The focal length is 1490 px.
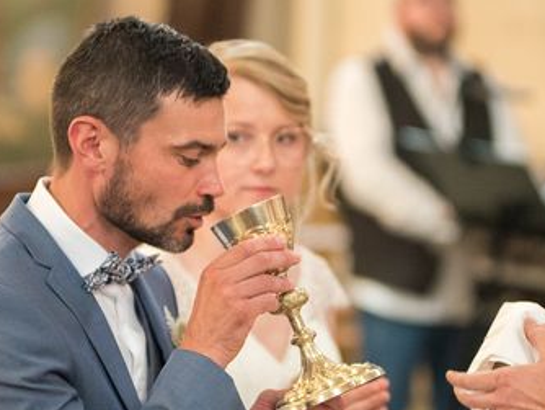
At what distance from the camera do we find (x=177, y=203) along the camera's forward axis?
2.18 metres

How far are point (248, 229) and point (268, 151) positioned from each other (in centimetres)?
86

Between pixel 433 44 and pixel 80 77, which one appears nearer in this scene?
pixel 80 77

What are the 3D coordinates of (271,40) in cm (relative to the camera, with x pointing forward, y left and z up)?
(923, 0, 102)

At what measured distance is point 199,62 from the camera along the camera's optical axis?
7.23 feet

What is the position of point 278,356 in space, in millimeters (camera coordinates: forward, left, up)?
(2995, -11, -306)

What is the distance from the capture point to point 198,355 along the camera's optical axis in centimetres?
208

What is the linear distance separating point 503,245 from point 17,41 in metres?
5.71

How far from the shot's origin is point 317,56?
9.01 metres

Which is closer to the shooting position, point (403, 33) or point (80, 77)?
point (80, 77)

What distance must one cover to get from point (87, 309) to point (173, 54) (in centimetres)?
39

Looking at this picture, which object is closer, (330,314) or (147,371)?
(147,371)

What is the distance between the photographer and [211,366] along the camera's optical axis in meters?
2.08

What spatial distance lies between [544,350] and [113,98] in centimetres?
78

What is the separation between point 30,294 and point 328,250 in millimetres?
6386

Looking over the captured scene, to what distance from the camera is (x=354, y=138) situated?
553cm

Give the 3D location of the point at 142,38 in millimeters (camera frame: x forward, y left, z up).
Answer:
(2186, 189, 242)

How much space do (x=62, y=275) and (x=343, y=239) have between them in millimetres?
6313

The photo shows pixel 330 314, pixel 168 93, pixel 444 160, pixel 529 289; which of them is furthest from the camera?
pixel 529 289

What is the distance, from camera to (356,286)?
564 cm

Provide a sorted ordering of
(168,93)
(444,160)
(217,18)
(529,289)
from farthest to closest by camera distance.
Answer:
(217,18) > (529,289) > (444,160) > (168,93)

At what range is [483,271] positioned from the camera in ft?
19.2

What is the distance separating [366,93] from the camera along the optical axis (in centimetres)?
553
